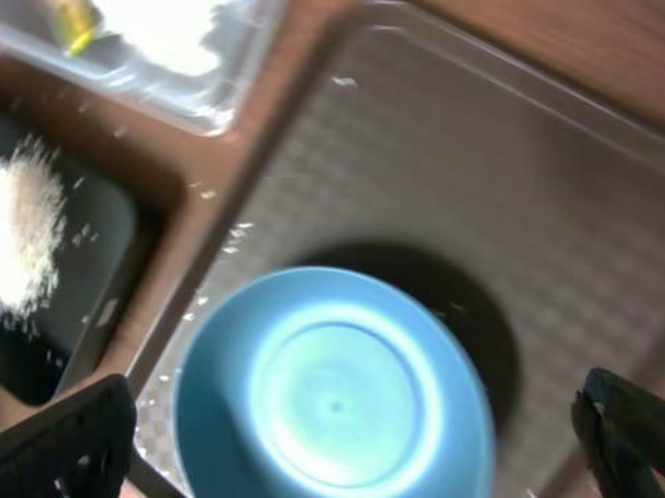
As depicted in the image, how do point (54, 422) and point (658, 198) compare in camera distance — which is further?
point (658, 198)

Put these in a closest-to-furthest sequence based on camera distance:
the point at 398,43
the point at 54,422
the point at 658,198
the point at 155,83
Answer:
the point at 54,422 < the point at 658,198 < the point at 398,43 < the point at 155,83

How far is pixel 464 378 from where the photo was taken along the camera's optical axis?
0.274 meters

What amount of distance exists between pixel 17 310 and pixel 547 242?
0.431m

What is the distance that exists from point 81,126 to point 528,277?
1.217 feet

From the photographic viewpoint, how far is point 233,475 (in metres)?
0.326

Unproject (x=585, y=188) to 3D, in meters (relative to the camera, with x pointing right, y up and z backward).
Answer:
(0.160, 0.038, -0.277)

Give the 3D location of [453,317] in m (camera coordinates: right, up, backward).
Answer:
(0.082, -0.046, -0.300)

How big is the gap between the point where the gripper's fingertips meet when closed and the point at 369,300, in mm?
205

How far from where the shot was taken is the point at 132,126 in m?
0.367

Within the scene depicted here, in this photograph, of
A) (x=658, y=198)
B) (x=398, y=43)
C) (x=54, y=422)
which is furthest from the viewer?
(x=398, y=43)

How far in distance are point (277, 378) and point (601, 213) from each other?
0.812ft

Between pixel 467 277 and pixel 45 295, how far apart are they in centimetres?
34.6

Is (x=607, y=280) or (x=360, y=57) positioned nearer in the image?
(x=607, y=280)

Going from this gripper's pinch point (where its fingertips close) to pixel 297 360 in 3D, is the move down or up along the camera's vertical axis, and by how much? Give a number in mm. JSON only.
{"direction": "down", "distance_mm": 47}

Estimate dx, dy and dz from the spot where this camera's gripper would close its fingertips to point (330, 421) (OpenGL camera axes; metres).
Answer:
(-0.004, -0.090, -0.228)

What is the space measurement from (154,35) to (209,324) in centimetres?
21.6

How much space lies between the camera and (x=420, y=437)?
0.996 ft

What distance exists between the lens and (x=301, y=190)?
1.077ft

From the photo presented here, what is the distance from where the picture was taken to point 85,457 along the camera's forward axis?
0.081m

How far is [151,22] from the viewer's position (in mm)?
330

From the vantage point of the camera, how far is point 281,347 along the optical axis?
0.332m

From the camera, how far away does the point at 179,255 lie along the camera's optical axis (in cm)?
35.7

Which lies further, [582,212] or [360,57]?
[360,57]

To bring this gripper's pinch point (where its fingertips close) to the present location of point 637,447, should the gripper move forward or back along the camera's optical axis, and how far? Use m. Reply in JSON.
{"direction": "back", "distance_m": 0.025}

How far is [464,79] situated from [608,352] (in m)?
0.199

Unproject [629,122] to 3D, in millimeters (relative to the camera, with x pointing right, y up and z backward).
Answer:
(185, 79, -270)
